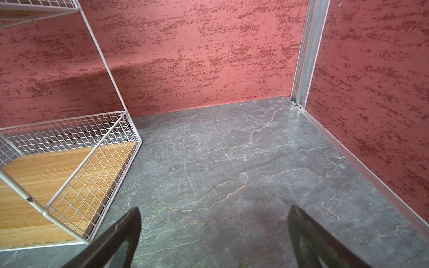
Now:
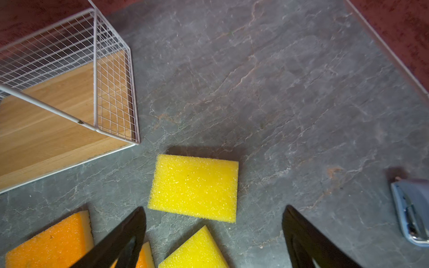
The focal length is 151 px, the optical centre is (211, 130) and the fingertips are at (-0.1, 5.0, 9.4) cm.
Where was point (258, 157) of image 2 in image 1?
out of view
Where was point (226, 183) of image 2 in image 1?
out of view
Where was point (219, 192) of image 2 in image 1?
out of view
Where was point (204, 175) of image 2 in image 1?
out of view
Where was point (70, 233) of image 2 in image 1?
out of view
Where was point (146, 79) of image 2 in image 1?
[140, 170]
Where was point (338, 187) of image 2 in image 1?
out of view
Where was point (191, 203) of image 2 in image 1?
out of view
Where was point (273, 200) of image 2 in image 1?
out of view
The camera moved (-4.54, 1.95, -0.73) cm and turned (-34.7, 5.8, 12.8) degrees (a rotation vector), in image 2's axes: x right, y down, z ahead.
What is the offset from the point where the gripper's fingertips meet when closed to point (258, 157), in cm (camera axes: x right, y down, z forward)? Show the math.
Same point in image 1: out of view, so can't triangulate
Estimated depth: about 21.1 cm
Right of the camera: about 6.6 cm
Down from the camera: about 3.5 cm
Offset = (right, down, depth) - fingertips = (6.6, 3.5, 21.1) - (-0.1, 5.0, 9.4) = (6.7, -1.5, 11.7) cm
Between the fingers? no
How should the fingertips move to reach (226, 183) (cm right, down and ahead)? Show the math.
Same point in image 1: out of view, so can't triangulate
Estimated depth: about 18.8 cm
Right of the camera: about 1.8 cm
Down from the camera: about 6.2 cm
Offset = (right, down, depth) - fingertips = (1.8, 6.2, 18.8) - (-0.1, 5.0, 9.4) = (1.9, 1.2, 9.4) cm
Between the fingers? no
